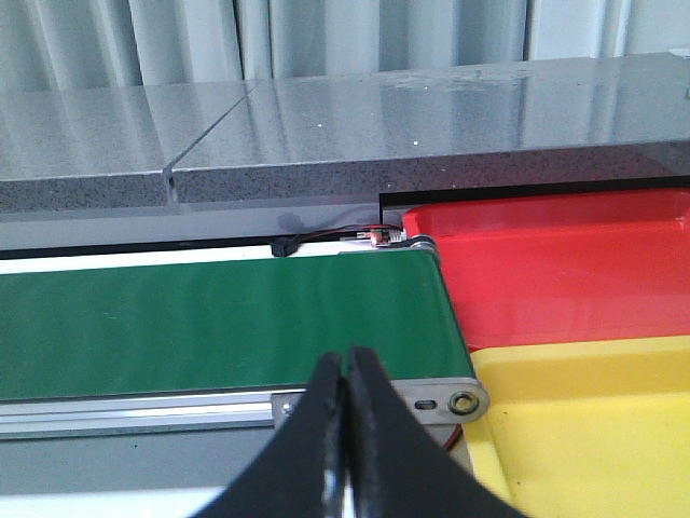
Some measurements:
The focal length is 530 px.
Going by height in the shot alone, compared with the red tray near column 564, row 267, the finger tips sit lower.
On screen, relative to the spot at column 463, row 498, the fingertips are higher.
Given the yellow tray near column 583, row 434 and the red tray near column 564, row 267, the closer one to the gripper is the yellow tray.
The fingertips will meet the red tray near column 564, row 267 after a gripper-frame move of 20.8 cm to the right, 12.2 cm down and 36.0 cm forward.
